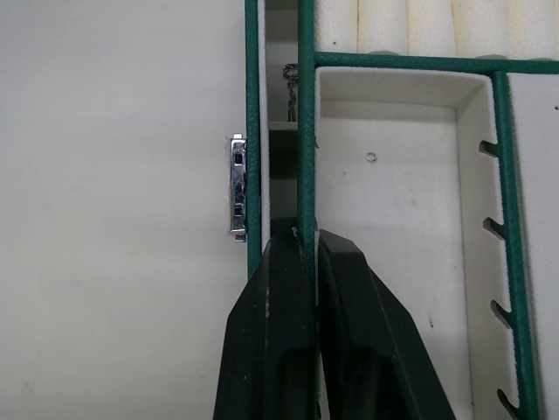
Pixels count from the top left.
From this vantage point, how far off is point (493, 308)? In millimetres, please. No need to be exact. Digits only. 99
Is point (348, 283) nearer than 40 mm to the camera or not? Reply YES or NO. NO
Which is nearer to the camera, would you say: point (476, 284) or point (277, 309)? point (277, 309)
Quick one: depth of point (334, 63)? In millimetres, please. No need to be exact. Digits only. 101
What is the direct line distance between point (493, 308) and point (393, 244)? In millimetres, please. No need to be exact. Digits only. 34
How far are point (348, 283) and point (334, 63) from each other? In millimetres, please. No need to be exact. Digits only. 67
how far away is point (403, 214) from the camera in this shot
In millimetres, please. No need to be exact. Digits only. 117
